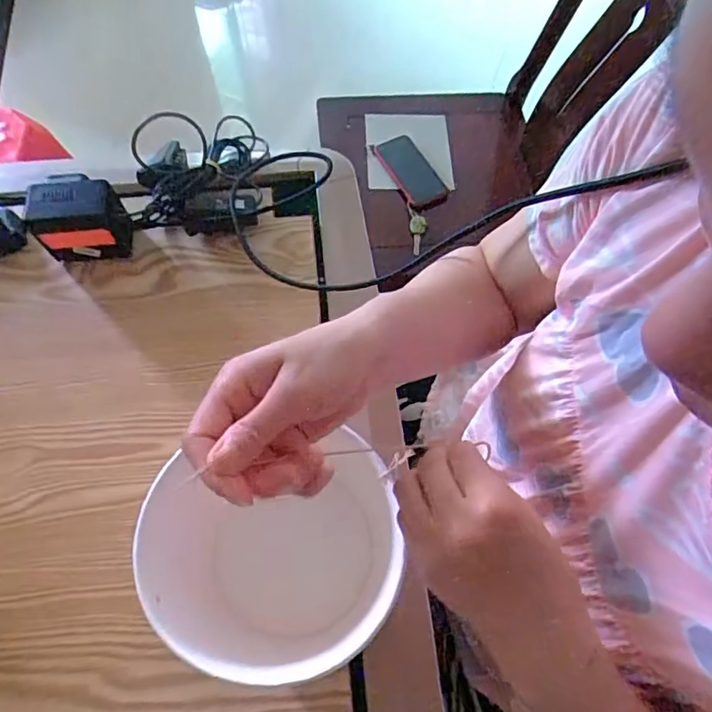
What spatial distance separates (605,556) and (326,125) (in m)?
0.949

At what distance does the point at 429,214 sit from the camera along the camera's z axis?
100.9 cm

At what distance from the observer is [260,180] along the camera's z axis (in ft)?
2.012

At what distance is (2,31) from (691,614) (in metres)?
2.704

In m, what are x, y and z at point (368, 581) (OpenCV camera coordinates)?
(0.010, 0.184, 0.444)

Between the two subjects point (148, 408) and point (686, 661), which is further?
point (148, 408)

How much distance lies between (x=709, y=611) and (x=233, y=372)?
0.868 ft

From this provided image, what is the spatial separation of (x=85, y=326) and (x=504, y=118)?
92.5cm

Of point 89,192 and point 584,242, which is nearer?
point 584,242

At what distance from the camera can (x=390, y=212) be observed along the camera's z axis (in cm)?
100.8

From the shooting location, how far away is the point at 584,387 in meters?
0.326

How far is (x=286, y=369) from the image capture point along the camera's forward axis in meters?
0.276

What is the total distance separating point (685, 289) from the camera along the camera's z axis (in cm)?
26.2

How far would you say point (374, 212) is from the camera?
3.284ft

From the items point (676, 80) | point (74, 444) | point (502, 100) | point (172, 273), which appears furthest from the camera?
point (502, 100)

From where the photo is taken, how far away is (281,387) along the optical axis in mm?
271

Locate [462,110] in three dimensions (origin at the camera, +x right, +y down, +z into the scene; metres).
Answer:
(0.212, -0.490, 1.082)

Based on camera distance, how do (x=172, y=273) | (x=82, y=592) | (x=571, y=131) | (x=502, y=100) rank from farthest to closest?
(x=502, y=100) → (x=571, y=131) → (x=172, y=273) → (x=82, y=592)

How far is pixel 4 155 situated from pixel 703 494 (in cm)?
104.9

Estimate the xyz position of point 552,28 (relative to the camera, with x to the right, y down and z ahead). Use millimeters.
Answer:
(368, -613, 1014)

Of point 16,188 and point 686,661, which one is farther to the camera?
point 16,188

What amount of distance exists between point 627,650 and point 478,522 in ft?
0.482

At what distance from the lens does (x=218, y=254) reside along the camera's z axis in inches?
22.55
